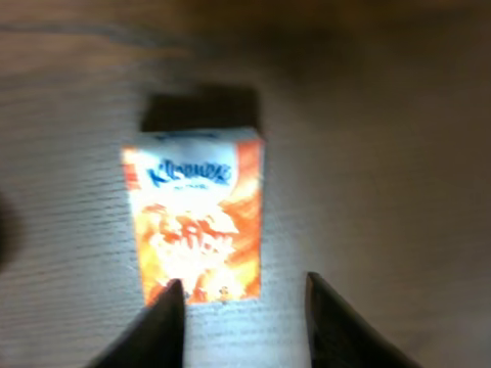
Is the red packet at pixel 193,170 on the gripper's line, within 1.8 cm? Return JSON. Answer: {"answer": false}
